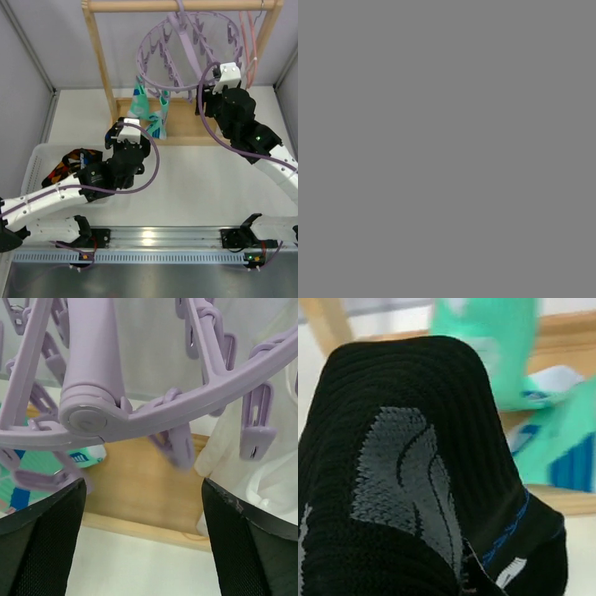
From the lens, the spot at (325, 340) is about 15 inches away.
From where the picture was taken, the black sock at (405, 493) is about 4 inches away.
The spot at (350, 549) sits 3 inches from the camera.
